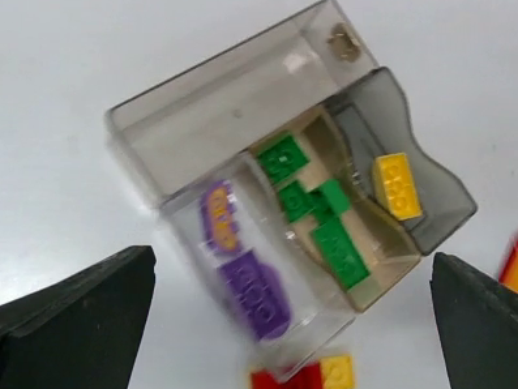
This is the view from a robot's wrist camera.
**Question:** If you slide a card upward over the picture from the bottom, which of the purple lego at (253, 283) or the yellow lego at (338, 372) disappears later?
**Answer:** the purple lego

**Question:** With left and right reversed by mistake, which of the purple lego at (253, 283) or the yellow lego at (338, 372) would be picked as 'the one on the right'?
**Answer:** the purple lego

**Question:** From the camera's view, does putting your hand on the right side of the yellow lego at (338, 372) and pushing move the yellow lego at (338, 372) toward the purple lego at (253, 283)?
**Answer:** yes

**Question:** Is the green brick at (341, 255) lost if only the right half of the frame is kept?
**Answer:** no

